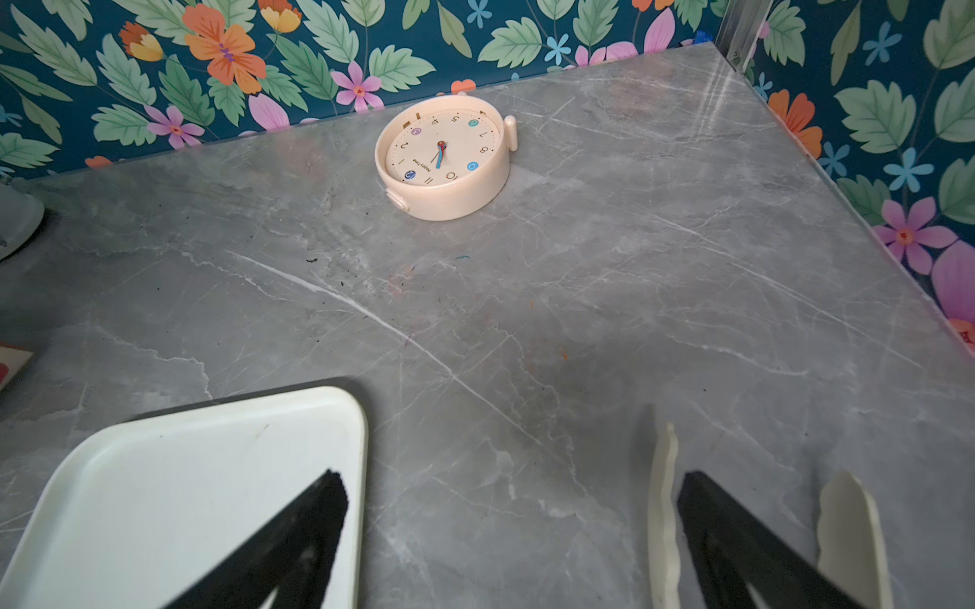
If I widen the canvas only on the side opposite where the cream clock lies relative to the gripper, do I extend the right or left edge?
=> right
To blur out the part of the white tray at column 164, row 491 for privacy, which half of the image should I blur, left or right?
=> left
